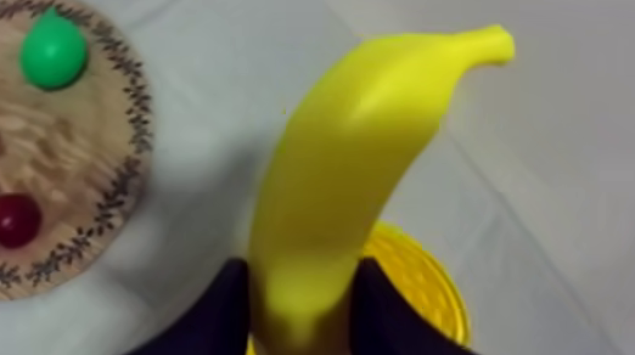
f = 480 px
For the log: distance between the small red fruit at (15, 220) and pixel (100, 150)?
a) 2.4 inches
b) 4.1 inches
b)
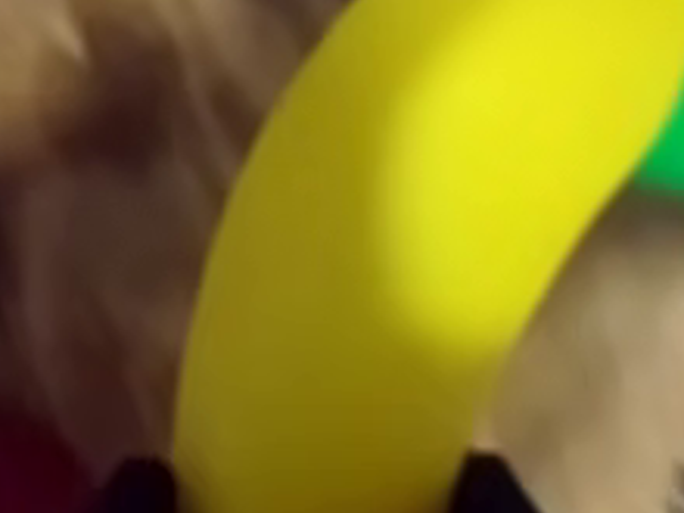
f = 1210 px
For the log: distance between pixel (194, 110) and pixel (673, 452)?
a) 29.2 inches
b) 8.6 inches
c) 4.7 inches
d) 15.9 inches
c)
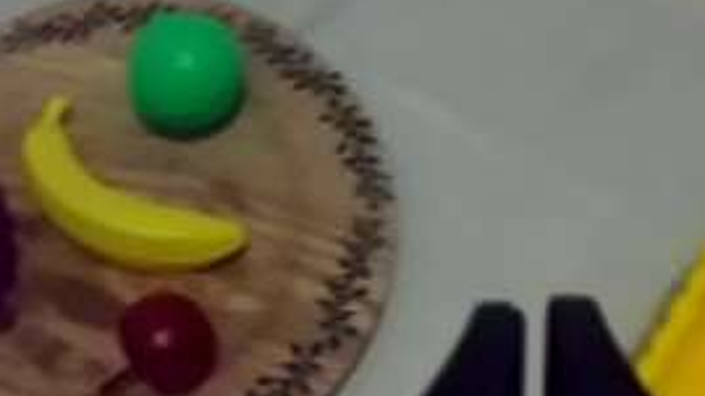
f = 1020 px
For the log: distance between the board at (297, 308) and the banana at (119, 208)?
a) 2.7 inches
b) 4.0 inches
b)
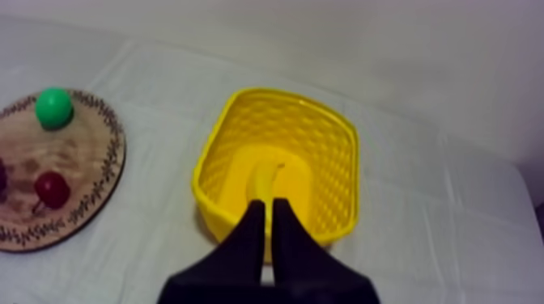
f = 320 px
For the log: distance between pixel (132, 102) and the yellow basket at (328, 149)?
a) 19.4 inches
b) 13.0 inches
b)
